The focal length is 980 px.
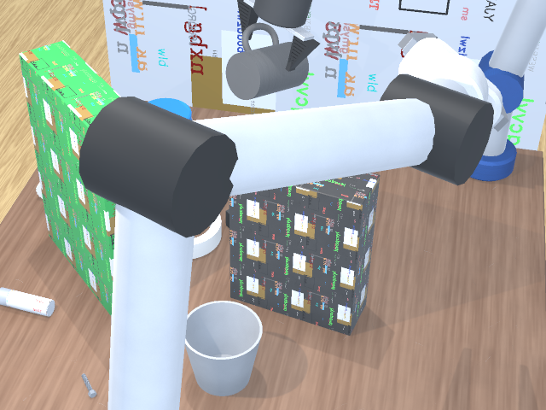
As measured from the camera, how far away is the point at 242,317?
3.673 feet

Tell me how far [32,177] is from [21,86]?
147.2 cm

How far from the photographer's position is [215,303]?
1.117 m

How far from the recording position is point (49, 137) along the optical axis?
3.793 feet

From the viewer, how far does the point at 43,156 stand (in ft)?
3.953

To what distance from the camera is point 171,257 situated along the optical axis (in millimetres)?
613

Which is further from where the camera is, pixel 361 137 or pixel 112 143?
pixel 361 137

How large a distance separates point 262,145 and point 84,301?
66.0cm

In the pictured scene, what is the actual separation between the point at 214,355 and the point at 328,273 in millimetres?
166

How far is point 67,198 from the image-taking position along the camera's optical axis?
1.181m

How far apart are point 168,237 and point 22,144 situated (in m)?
2.081

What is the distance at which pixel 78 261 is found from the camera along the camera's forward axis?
124.1 cm

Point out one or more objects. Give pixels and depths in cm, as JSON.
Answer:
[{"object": "box", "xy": [305, 249], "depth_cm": 112.9}]

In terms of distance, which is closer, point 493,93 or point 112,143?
point 112,143

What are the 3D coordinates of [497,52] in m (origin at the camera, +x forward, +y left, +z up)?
(1.330, -0.305, 0.207)

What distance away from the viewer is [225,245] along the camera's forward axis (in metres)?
1.309

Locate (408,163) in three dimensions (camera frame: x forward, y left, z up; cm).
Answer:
(72.4, -10.0, 3.1)

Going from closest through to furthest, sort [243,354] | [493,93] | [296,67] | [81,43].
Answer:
[493,93] → [243,354] → [296,67] → [81,43]
